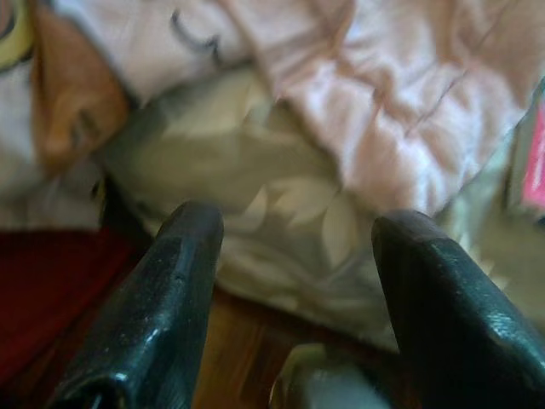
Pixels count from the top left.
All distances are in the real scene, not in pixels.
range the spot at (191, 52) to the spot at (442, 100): 15.1 centimeters
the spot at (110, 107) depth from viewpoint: 19.2 centimeters
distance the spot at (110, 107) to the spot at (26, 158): 5.3 centimeters
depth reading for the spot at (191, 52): 19.7 centimeters
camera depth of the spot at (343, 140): 20.1 centimeters
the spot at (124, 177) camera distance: 25.1 centimeters
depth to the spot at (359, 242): 22.2 centimeters
